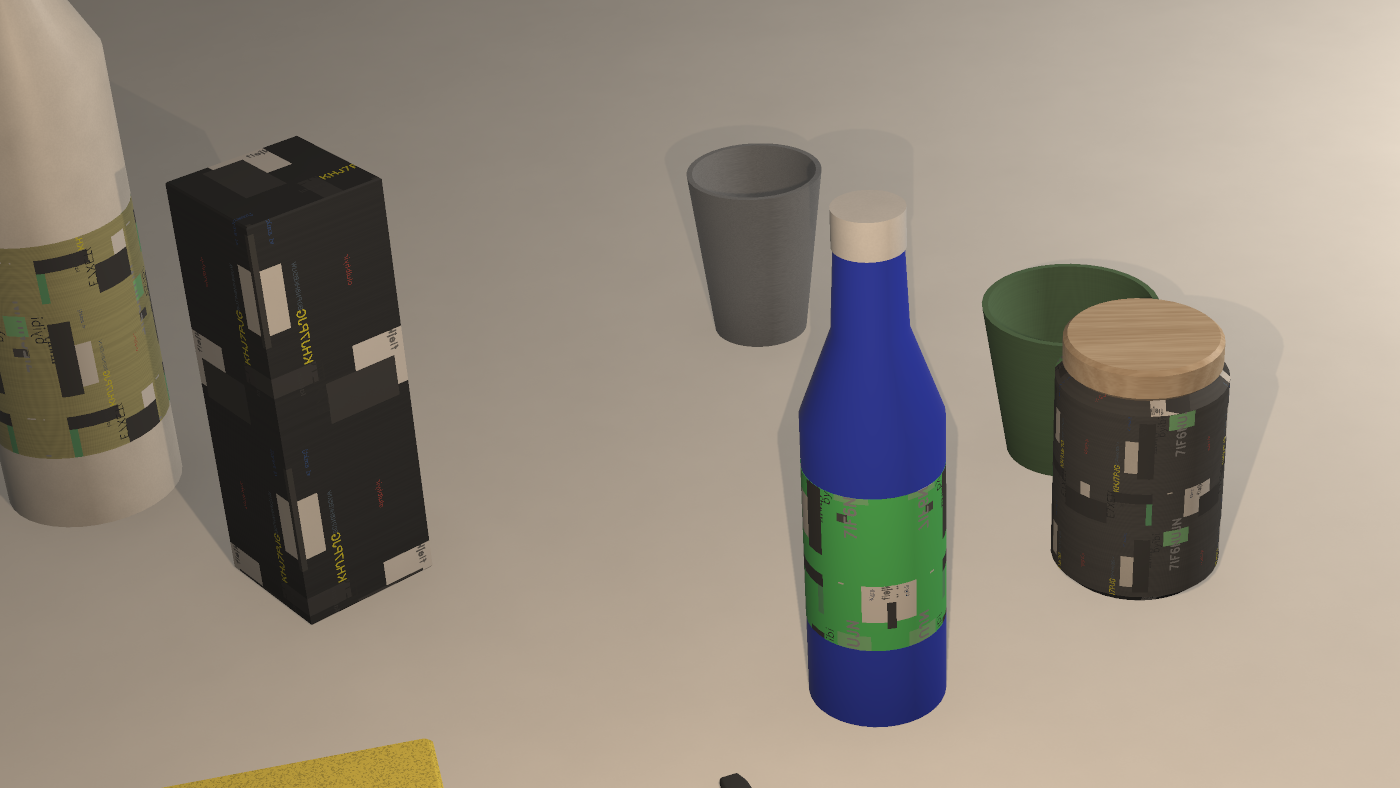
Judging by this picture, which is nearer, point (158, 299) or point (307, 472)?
point (307, 472)

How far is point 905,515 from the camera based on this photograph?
3.165 ft

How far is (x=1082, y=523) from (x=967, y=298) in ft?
0.978

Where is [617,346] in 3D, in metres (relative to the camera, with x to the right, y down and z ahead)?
(-0.046, -0.026, 1.321)

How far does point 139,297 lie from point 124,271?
20mm

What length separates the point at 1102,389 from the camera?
1.036m

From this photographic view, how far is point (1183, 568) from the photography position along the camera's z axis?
42.28 inches

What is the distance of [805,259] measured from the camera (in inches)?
50.95

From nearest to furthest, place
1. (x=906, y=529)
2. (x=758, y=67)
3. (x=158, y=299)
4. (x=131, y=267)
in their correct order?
(x=906, y=529) → (x=131, y=267) → (x=158, y=299) → (x=758, y=67)

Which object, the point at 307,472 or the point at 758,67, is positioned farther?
the point at 758,67

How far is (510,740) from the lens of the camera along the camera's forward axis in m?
1.021

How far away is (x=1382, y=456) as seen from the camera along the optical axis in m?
1.181

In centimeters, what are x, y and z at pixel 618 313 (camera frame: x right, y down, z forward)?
(-4.6, -4.6, 135.5)

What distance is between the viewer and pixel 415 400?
128.1cm

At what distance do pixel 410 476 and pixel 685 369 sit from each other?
229 millimetres

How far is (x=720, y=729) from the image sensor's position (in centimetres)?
102.0

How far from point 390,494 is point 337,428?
51mm
